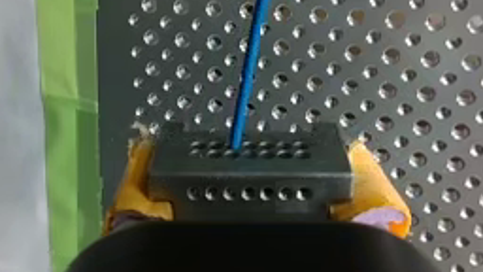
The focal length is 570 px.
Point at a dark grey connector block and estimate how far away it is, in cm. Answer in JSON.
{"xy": [249, 157], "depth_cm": 13.0}
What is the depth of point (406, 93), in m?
0.313
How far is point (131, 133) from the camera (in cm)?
36.9
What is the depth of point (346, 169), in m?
0.124
